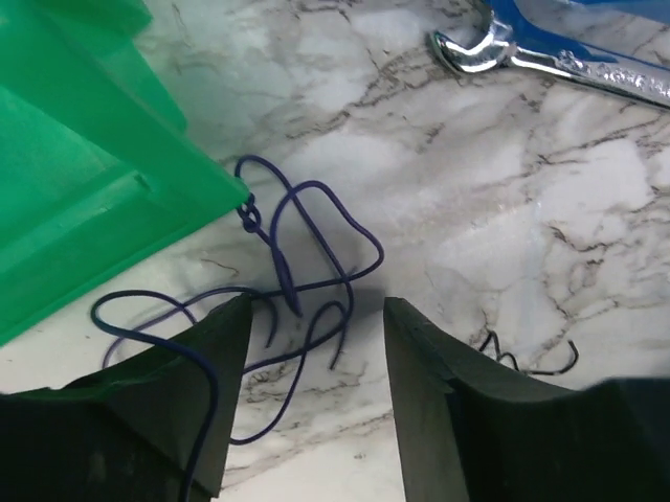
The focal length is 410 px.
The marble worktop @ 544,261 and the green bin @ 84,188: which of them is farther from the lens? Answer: the marble worktop
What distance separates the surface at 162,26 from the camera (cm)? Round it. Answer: approximately 12 centimeters
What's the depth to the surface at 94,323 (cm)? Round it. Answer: approximately 15 centimeters
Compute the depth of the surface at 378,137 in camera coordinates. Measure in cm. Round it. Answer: approximately 13 centimeters
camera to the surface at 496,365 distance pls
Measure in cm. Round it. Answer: approximately 8 centimeters
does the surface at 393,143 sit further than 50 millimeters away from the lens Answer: yes
